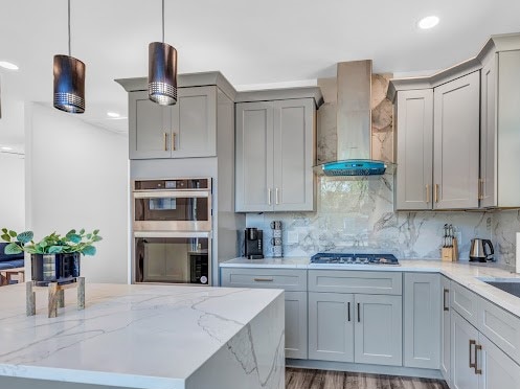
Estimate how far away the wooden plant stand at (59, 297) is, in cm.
111.3
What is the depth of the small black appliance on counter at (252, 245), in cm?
304.1
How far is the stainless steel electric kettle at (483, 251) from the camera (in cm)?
274.6
